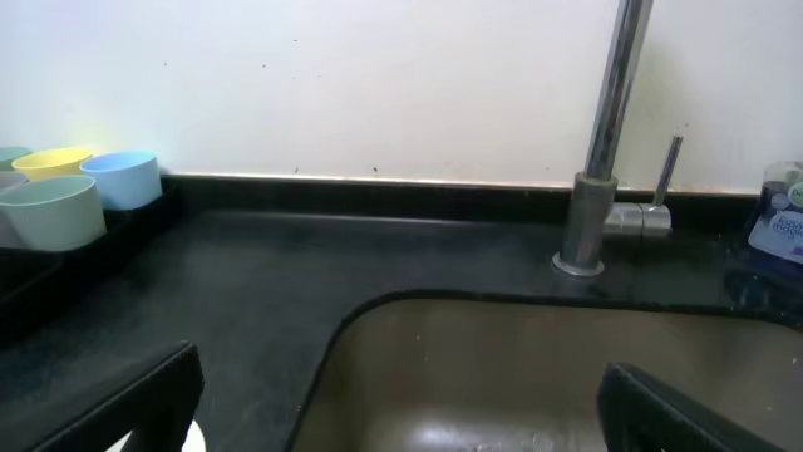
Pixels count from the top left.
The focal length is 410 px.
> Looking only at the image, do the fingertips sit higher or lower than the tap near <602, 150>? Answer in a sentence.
In the image, the fingertips appear lower than the tap near <602, 150>.
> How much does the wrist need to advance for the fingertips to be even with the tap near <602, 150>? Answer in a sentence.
Along the gripper's pointing direction, the tap near <602, 150> lies ahead of the fingertips by 28.1 cm.
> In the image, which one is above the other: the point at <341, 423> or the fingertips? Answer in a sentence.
In the image, the fingertips are above the point at <341, 423>.
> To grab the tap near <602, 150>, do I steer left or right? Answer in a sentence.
The tap near <602, 150> lies to the gripper's right.
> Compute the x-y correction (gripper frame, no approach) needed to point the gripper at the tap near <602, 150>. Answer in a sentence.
To center the tap near <602, 150> on the tool axis, the gripper moves 17.2 cm right and 3.1 cm down.
